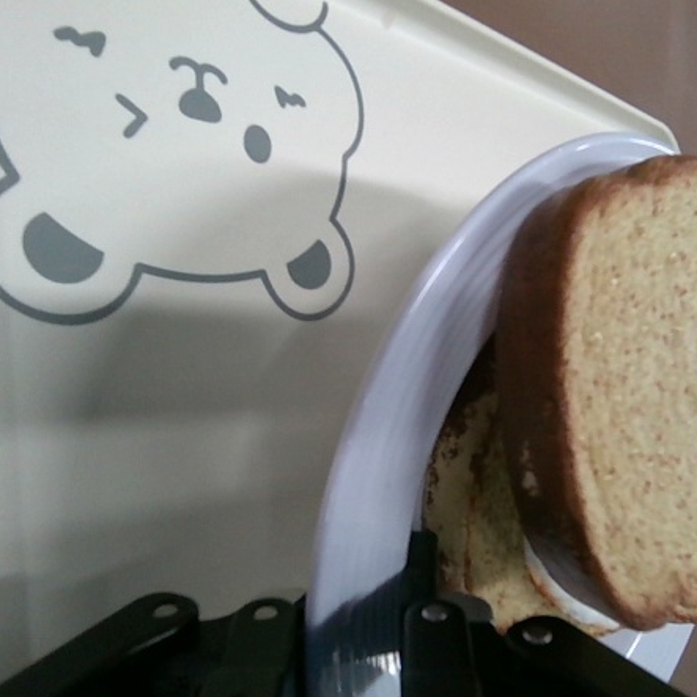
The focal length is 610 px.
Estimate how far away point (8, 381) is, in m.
0.135
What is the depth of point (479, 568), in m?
0.150
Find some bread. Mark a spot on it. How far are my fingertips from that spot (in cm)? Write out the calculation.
Where the fingertips would meet: pixel (393, 589), depth ≈ 16.4 cm
Bread: pixel (666, 392), depth ≈ 14.0 cm
Forward = object depth - fingertip depth = 14.0 - 16.4 = -2.4 cm
Right of the fingertips ≈ 6.4 cm
Down from the fingertips ≈ -5.5 cm
Distance = √(forward² + right² + down²) = √((-2.4)² + 6.4² + (-5.5)²) = 8.8 cm
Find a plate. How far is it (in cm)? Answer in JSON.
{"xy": [424, 359], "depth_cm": 12.5}
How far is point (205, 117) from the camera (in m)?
0.166
